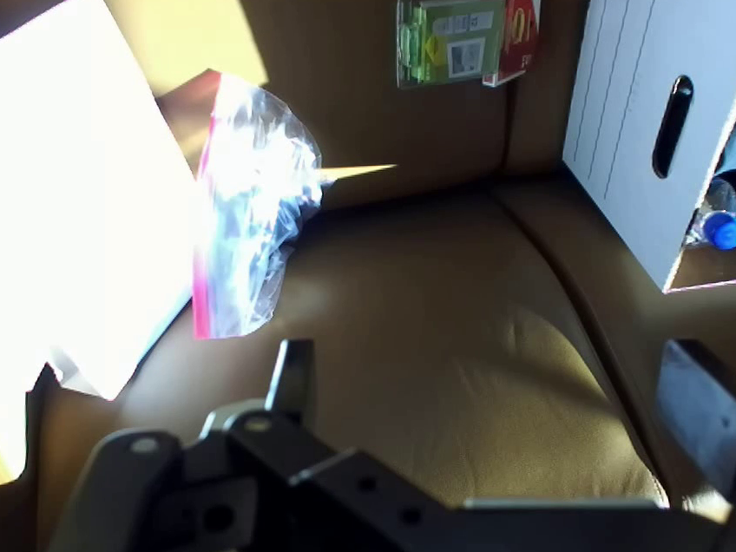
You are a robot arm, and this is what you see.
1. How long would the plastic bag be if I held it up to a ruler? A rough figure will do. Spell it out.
two hundred forty-eight millimetres
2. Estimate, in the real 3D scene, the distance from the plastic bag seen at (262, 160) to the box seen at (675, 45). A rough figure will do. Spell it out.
four hundred eleven millimetres
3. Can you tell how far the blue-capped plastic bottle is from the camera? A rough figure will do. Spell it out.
six hundred thirteen millimetres
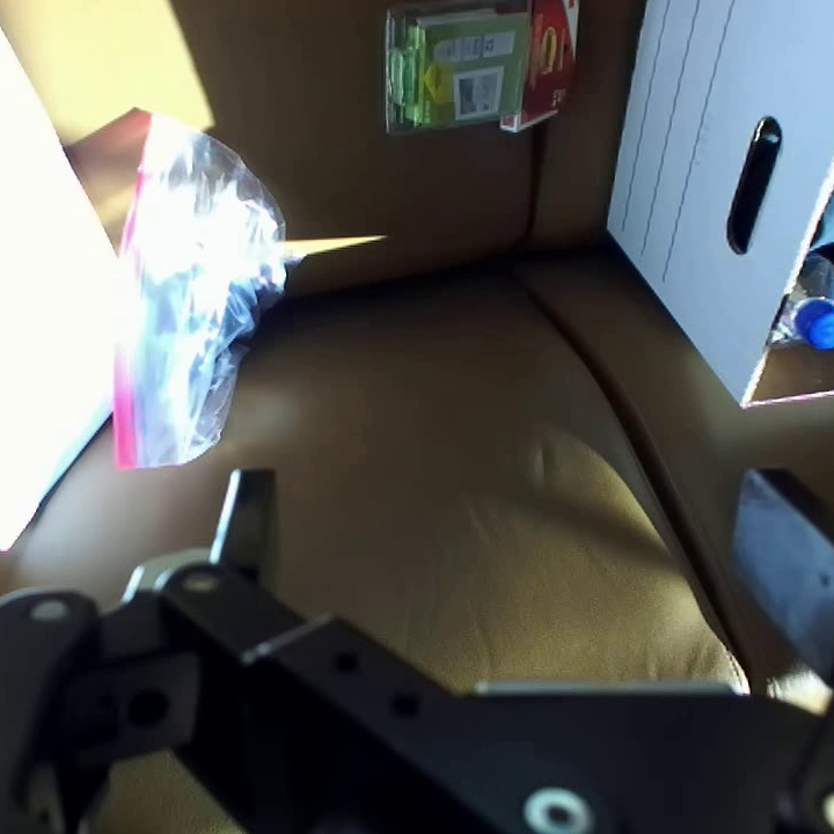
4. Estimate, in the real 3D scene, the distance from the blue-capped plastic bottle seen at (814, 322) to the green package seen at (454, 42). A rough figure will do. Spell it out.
three hundred thirty-nine millimetres
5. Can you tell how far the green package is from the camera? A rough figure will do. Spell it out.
six hundred fifty-four millimetres
